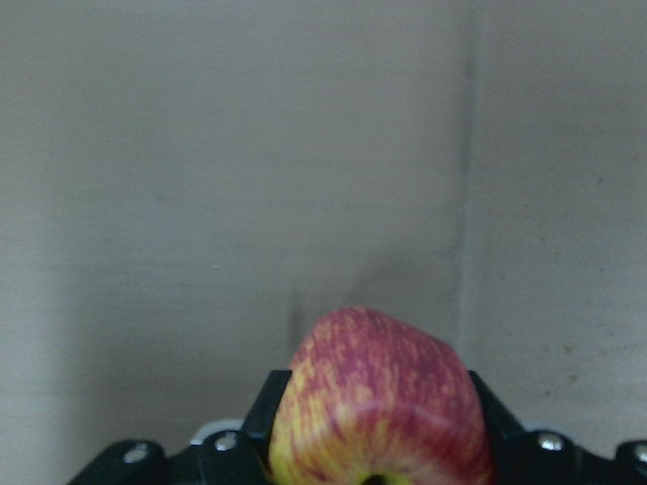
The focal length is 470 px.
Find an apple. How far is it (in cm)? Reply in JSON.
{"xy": [380, 406], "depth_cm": 11.7}
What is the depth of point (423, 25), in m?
0.201
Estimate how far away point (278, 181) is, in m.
0.202
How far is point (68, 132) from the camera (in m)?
0.196
